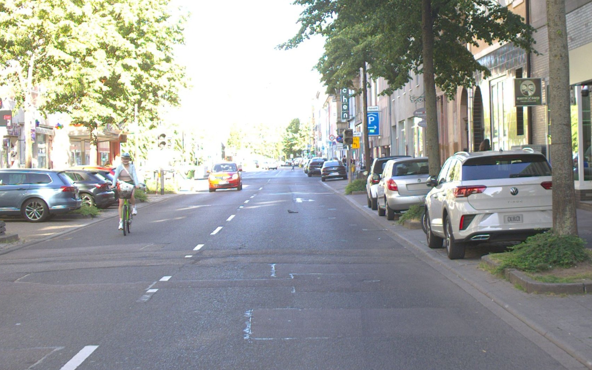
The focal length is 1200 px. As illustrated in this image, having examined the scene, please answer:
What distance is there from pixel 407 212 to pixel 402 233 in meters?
7.23

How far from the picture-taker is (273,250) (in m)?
19.5

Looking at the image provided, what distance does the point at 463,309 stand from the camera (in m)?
11.8

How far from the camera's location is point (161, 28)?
1779 inches

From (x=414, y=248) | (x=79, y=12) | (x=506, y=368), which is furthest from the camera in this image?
(x=79, y=12)

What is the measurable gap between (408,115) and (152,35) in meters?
25.5

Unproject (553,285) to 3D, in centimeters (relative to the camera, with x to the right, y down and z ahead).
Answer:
(267, 104, 1241)

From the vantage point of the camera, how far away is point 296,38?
83.8ft

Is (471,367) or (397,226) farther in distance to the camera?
(397,226)

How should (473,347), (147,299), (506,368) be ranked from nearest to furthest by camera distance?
(506,368) → (473,347) → (147,299)

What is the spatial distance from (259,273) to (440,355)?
6626mm

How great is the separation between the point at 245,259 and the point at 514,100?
19.9 metres

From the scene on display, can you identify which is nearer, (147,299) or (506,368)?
(506,368)

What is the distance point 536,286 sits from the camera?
1274 cm

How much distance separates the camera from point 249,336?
33.4ft

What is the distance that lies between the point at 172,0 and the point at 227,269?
32.0 m

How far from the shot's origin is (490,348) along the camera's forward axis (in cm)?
942

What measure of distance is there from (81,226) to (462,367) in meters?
21.6

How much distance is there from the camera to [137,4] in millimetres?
44399

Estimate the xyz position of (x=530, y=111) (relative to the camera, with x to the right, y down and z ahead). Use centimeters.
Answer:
(659, -204, 3359)

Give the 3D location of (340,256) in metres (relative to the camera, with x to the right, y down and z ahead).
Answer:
(0.67, 1.07, 18.10)

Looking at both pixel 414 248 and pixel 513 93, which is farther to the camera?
pixel 513 93

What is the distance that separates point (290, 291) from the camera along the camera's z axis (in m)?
13.5
